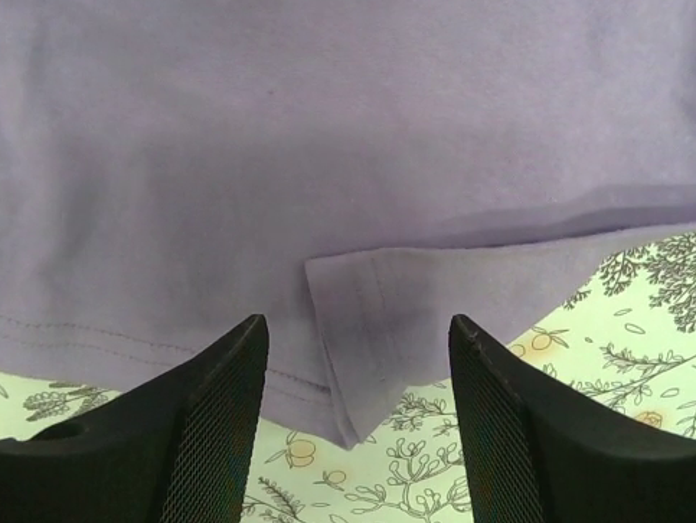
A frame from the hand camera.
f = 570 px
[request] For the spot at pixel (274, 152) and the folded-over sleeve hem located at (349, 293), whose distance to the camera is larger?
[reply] The folded-over sleeve hem located at (349, 293), I'd say.
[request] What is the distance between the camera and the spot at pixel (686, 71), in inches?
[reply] 5.7 inches from the camera.
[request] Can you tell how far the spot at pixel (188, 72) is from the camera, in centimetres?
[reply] Estimated at 13.2 centimetres.
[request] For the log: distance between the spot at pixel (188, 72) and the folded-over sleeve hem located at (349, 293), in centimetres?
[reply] About 7.4 centimetres apart.
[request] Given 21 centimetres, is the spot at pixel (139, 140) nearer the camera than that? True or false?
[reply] true
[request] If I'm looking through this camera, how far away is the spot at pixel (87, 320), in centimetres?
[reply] That's 16.2 centimetres.
